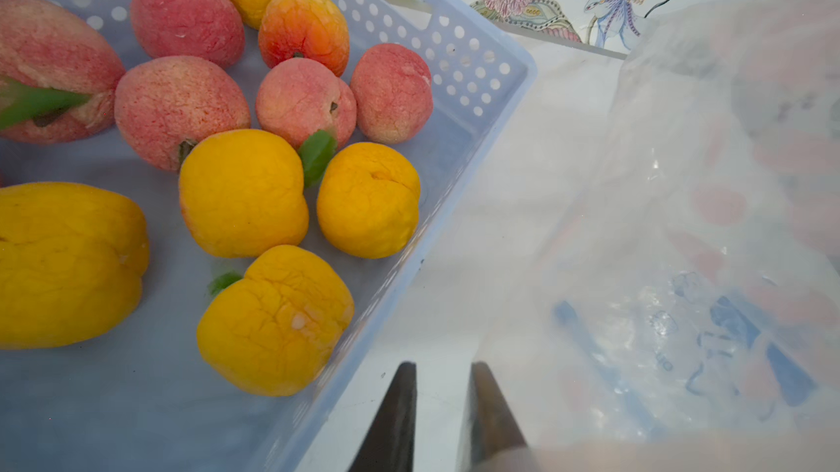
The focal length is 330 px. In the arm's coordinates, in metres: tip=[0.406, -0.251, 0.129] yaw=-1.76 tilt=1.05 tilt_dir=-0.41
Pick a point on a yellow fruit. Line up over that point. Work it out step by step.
Yellow fruit: at (60, 236)
Going straight down, the gripper lands at: (371, 394)
Error right in the picture ≈ -0.134 m
Error up in the picture ≈ 0.048 m
Picture right, in the arm's axes = (cos(yaw), sin(yaw)) = (cos(-1.76), sin(-1.76)) = (-0.188, -0.982)
Picture up, in the arm's axes = (-sin(yaw), cos(yaw)) = (0.982, -0.188)
Move = error right * picture right + error up * picture up = -0.134 * (-0.188, -0.982) + 0.048 * (0.982, -0.188) = (0.072, 0.123) m
New position = tip + move = (0.406, -0.251) + (0.072, 0.123) = (0.478, -0.128) m
Length of the move = sqrt(0.072^2 + 0.123^2) = 0.143 m
Lined up to begin with (within 0.02 m)? 0.143 >= 0.02, so no
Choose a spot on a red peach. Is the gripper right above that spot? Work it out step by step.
Red peach: at (179, 99)
Going straight down, the gripper lands at: (371, 394)
Error right in the picture ≈ -0.121 m
Error up in the picture ≈ 0.120 m
Picture right, in the arm's axes = (cos(yaw), sin(yaw)) = (cos(-1.76), sin(-1.76)) = (-0.188, -0.982)
Picture up, in the arm's axes = (-sin(yaw), cos(yaw)) = (0.982, -0.188)
Move = error right * picture right + error up * picture up = -0.121 * (-0.188, -0.982) + 0.120 * (0.982, -0.188) = (0.141, 0.096) m
New position = tip + move = (0.406, -0.251) + (0.141, 0.096) = (0.547, -0.155) m
Length of the move = sqrt(0.141^2 + 0.096^2) = 0.171 m
Lined up (within 0.02 m)? 0.171 >= 0.02, so no
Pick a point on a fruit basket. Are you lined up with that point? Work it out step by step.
Fruit basket: at (110, 415)
Going straight down, the gripper lands at: (371, 394)
Error right in the picture ≈ -0.117 m
Error up in the picture ≈ -0.008 m
Picture right, in the arm's axes = (cos(yaw), sin(yaw)) = (cos(-1.76), sin(-1.76)) = (-0.188, -0.982)
Picture up, in the arm's axes = (-sin(yaw), cos(yaw)) = (0.982, -0.188)
Move = error right * picture right + error up * picture up = -0.117 * (-0.188, -0.982) + (-0.008) * (0.982, -0.188) = (0.014, 0.116) m
New position = tip + move = (0.406, -0.251) + (0.014, 0.116) = (0.420, -0.135) m
Length of the move = sqrt(0.014^2 + 0.116^2) = 0.117 m
Lined up (within 0.02 m)? 0.117 >= 0.02, so no
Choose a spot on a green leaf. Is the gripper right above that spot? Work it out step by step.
Green leaf: at (317, 150)
Going straight down, the gripper lands at: (371, 394)
Error right in the picture ≈ -0.052 m
Error up in the picture ≈ 0.114 m
Picture right, in the arm's axes = (cos(yaw), sin(yaw)) = (cos(-1.76), sin(-1.76)) = (-0.188, -0.982)
Picture up, in the arm's axes = (-sin(yaw), cos(yaw)) = (0.982, -0.188)
Move = error right * picture right + error up * picture up = -0.052 * (-0.188, -0.982) + 0.114 * (0.982, -0.188) = (0.122, 0.030) m
New position = tip + move = (0.406, -0.251) + (0.122, 0.030) = (0.528, -0.221) m
Length of the move = sqrt(0.122^2 + 0.030^2) = 0.126 m
Lined up (within 0.02 m)? 0.126 >= 0.02, so no
